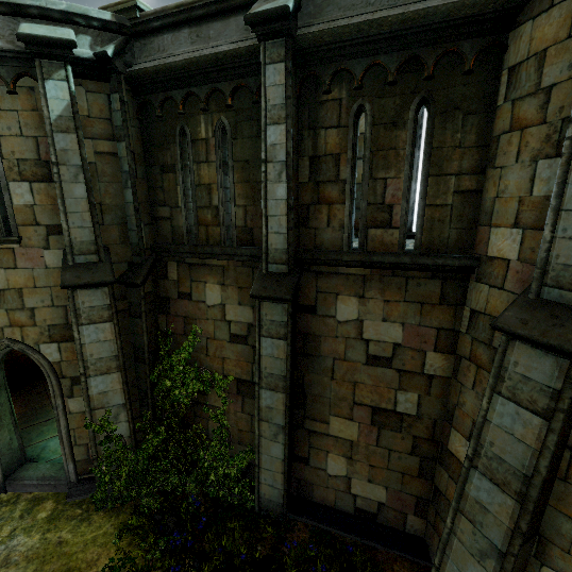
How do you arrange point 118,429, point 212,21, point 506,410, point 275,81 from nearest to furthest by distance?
point 506,410 → point 275,81 → point 212,21 → point 118,429

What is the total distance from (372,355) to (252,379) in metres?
2.78

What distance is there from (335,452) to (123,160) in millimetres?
7841

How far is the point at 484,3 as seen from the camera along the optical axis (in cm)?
489

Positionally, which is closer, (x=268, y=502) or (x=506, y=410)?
(x=506, y=410)

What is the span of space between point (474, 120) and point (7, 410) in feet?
38.5

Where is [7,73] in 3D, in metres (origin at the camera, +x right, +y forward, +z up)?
(-5.21, 6.28, 3.96)

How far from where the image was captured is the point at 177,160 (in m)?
7.43

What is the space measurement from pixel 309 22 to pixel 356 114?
163cm

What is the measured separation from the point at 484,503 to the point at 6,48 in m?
10.7

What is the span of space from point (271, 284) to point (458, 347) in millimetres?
3523

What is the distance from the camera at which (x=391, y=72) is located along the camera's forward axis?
5.64 m

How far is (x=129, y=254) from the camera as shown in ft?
25.9

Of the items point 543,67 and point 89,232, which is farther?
point 89,232

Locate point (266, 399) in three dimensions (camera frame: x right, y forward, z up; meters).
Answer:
(-0.43, 7.06, -2.40)

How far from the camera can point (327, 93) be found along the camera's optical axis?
603cm

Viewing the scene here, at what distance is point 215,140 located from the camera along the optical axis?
6.99 meters

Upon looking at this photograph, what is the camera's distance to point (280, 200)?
6.38 meters

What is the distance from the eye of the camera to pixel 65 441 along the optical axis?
782 cm

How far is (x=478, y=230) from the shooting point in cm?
574

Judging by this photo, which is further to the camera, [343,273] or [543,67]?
[343,273]

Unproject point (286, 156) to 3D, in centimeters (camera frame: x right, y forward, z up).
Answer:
(-1, 613, 227)

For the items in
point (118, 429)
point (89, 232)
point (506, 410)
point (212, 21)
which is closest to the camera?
point (506, 410)
